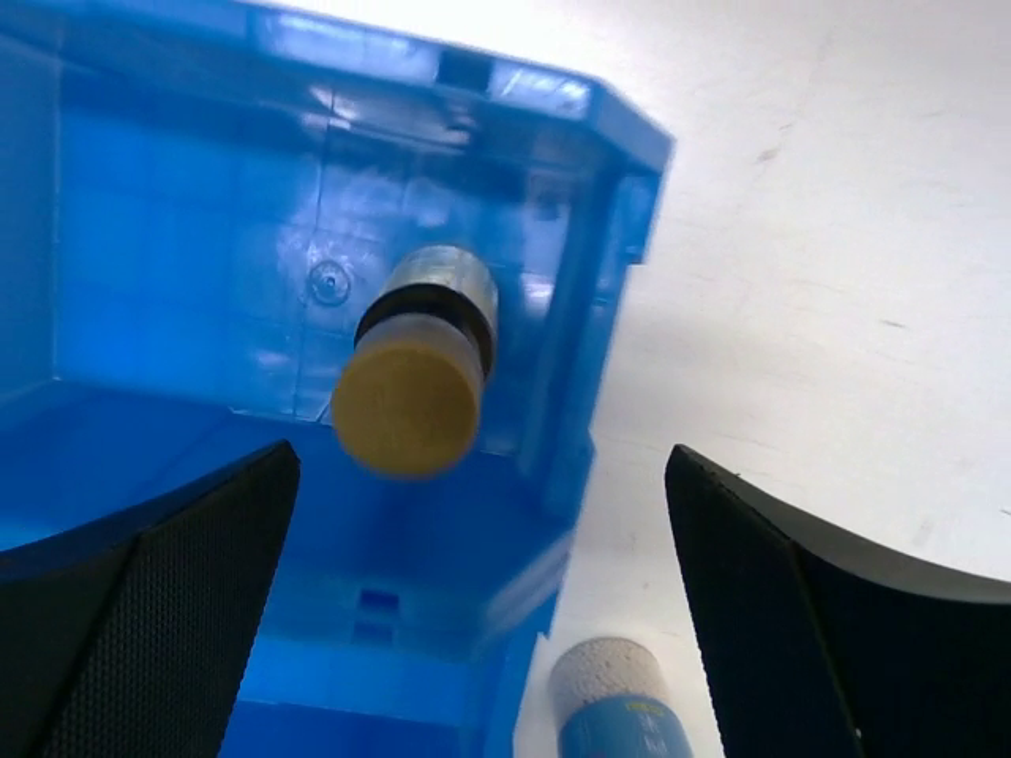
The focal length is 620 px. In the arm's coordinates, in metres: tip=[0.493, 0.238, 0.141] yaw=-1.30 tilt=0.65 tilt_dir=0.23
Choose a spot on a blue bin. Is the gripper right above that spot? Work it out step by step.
Blue bin: pixel (206, 150)
Going straight down, the gripper lands at: (483, 358)
Error right in the picture ~ -0.109 m
Error up in the picture ~ 0.084 m
Picture right, in the arm's axes = (cos(yaw), sin(yaw)) = (cos(-1.30), sin(-1.30)) = (0.267, -0.964)
Picture up, in the arm's axes = (-sin(yaw), cos(yaw)) = (0.964, 0.267)
Move = error right * picture right + error up * picture up = -0.109 * (0.267, -0.964) + 0.084 * (0.964, 0.267) = (0.052, 0.128) m
Goal = tip + move = (0.493, 0.238) + (0.052, 0.128) = (0.545, 0.366) m
Length of the move = sqrt(0.052**2 + 0.128**2) = 0.138 m
Lined up (within 0.02 m)? 0.138 >= 0.02, so no
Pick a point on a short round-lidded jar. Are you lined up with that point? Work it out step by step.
Short round-lidded jar: pixel (405, 403)
Going straight down, the gripper lands at: (483, 358)
Error right in the picture ~ -0.014 m
Error up in the picture ~ 0.021 m (measured parallel to the ground, though from here the point appears below the landing spot)
Picture right, in the arm's axes = (cos(yaw), sin(yaw)) = (cos(-1.30), sin(-1.30)) = (0.267, -0.964)
Picture up, in the arm's axes = (-sin(yaw), cos(yaw)) = (0.964, 0.267)
Move = error right * picture right + error up * picture up = -0.014 * (0.267, -0.964) + 0.021 * (0.964, 0.267) = (0.017, 0.019) m
Goal = tip + move = (0.493, 0.238) + (0.017, 0.019) = (0.510, 0.257) m
Length of the move = sqrt(0.017**2 + 0.019**2) = 0.025 m
Lined up (within 0.02 m)? 0.025 >= 0.02, so no
